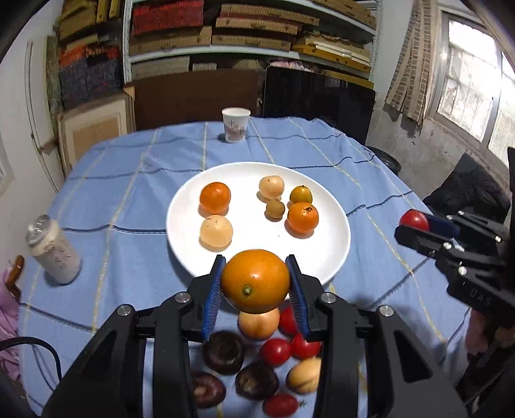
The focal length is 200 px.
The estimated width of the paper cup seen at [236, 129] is six centimetres.
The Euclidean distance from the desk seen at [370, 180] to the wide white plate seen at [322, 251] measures twenty-nine centimetres.
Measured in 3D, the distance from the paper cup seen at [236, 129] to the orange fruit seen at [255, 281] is forty-five centimetres.
